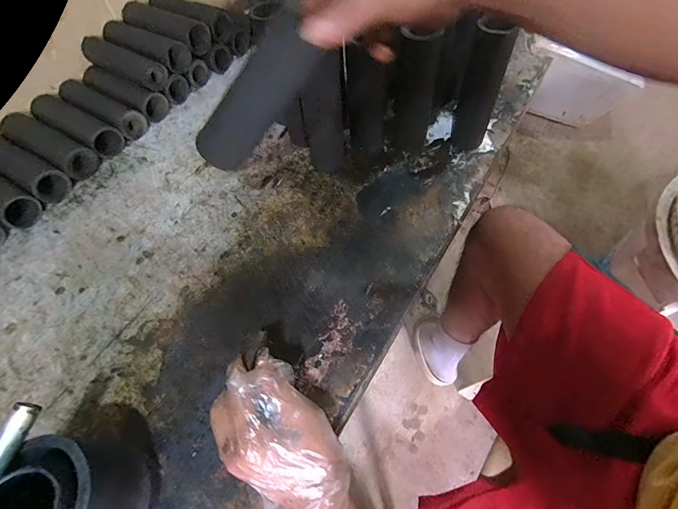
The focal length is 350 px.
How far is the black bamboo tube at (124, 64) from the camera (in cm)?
64.7
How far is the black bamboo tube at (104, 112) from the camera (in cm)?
64.5
